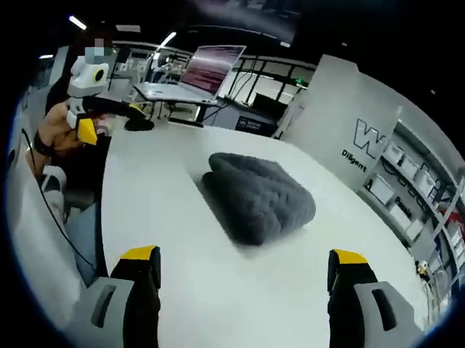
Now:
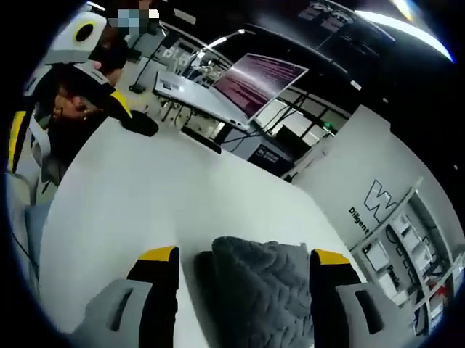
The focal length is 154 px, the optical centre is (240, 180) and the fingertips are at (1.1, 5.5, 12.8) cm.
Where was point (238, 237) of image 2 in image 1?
[223, 153]
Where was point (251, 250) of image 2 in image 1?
[234, 157]
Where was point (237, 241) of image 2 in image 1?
[223, 155]
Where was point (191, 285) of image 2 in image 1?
[204, 191]
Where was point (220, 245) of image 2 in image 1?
[211, 156]
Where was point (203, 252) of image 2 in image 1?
[207, 172]
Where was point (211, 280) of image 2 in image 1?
[215, 185]
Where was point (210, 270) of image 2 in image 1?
[213, 179]
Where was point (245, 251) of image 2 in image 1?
[231, 158]
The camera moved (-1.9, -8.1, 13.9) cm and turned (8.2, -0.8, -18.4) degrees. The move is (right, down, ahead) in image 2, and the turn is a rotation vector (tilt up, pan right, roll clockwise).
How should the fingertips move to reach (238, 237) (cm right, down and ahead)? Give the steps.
Match in image 1: (223, 153)
Lens distortion: too large to triangulate
Depth by eye ≈ 16.1 cm
Right of the camera ≈ -0.3 cm
Down from the camera ≈ 6.3 cm
Offset = (right, down, depth) - fingertips = (-0.3, 6.3, 16.1) - (1.1, 5.5, 12.8) = (-1.4, 0.8, 3.3) cm
Would closing now pinch that exact spot? no
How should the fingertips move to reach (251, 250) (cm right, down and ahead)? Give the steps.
Match in image 1: (234, 157)
Lens distortion: too large to triangulate
Depth by eye ≈ 15.4 cm
Right of the camera ≈ 1.1 cm
Down from the camera ≈ 7.6 cm
Offset = (right, down, depth) - fingertips = (1.1, 7.6, 15.4) - (1.1, 5.5, 12.8) = (0.0, 2.1, 2.6) cm
Would closing now pinch that exact spot? no
